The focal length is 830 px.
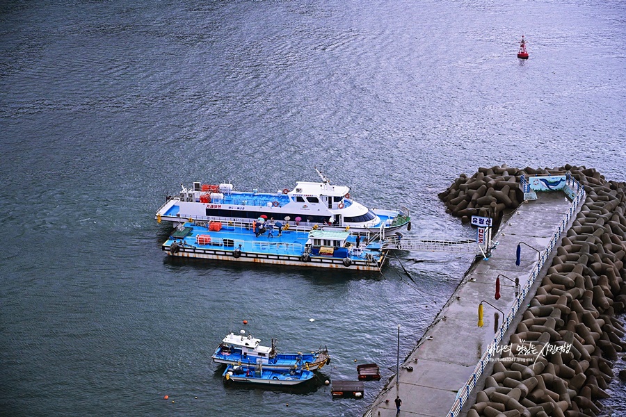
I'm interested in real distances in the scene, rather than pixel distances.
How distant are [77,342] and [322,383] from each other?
20.8 m

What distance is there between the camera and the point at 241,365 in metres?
61.5

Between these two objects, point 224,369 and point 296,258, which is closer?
point 224,369

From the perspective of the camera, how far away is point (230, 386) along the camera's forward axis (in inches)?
2392

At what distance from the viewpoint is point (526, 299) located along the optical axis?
217 feet

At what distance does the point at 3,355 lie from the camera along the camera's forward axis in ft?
215

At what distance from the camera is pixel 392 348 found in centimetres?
6469

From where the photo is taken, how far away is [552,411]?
5312 cm

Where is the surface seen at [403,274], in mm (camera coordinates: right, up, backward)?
(8401, -6195, -77375)

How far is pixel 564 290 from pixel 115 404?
35938mm

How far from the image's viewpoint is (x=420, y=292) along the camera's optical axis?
74.1 meters

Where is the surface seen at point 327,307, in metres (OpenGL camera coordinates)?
(1.24, -8.59, -71.94)

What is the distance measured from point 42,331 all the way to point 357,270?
1130 inches

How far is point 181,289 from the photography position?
75.7 metres

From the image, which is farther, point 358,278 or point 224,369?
point 358,278

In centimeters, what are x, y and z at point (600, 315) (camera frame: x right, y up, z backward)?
(2329, -870, -6719)

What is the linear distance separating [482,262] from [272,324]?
19.8 metres

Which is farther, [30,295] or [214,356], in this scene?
[30,295]

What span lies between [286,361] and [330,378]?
11.7ft

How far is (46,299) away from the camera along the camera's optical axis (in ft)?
241

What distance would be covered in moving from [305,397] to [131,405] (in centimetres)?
1239
